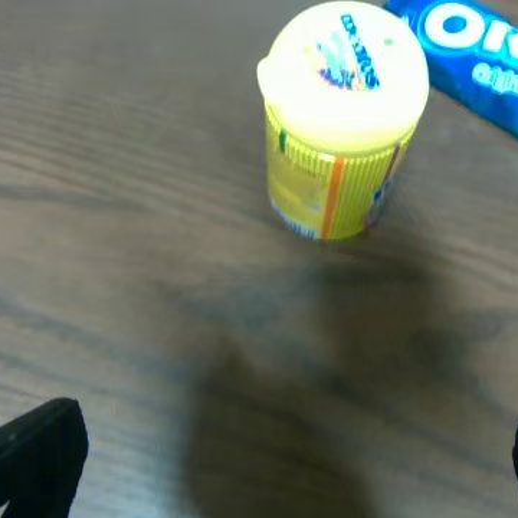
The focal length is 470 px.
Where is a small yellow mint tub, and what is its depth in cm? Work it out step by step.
Location: (343, 69)
Edges: (267, 127), (420, 112)
Apparent size = sqrt((420 - 267)^2 + (127 - 112)^2) = 154 px
Actual size ≈ 5.2 cm
Distance from the camera = focal length * actual size / apparent size = 470 * 5.2 / 154 = 15.9 cm
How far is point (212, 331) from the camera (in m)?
0.207
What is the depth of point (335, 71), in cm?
14.6
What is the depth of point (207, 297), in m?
0.213
